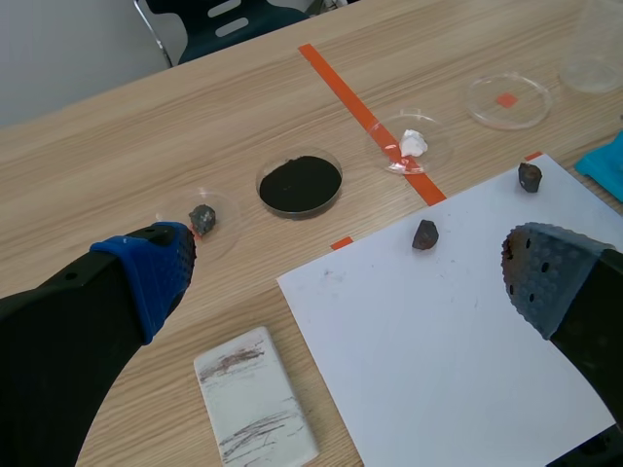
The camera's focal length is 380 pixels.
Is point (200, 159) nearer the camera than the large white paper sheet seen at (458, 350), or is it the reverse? large white paper sheet seen at (458, 350)
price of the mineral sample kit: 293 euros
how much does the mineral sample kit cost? the mineral sample kit costs 293 euros.
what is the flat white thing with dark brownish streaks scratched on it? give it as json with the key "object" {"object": "streak tile"}
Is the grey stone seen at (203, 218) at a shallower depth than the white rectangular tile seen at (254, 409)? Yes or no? No.
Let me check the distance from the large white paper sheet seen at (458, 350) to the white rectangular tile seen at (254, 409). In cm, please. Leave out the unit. 15.6
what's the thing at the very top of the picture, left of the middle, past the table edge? it looks like part of a dark chair with slots in it.
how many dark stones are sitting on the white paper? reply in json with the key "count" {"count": 2}
